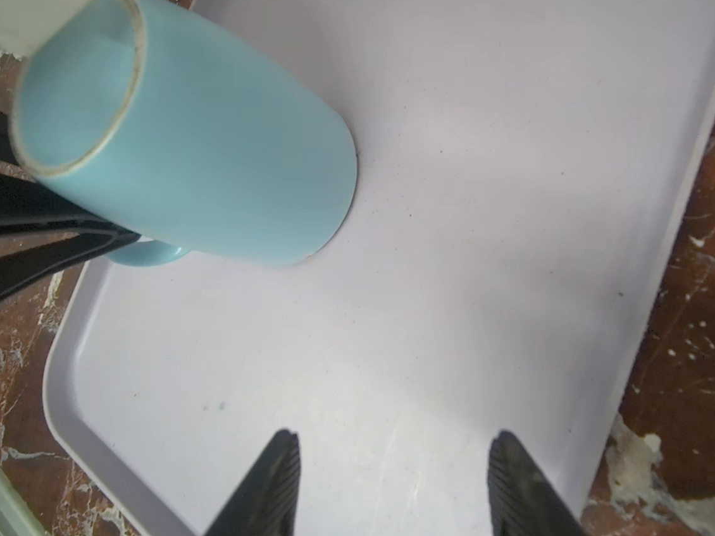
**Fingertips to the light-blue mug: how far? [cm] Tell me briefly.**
Approximately 10.2cm.

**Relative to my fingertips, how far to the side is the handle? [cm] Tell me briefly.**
Looks like 11.6cm left.

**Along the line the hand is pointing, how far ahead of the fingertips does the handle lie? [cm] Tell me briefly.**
11.3cm or so.

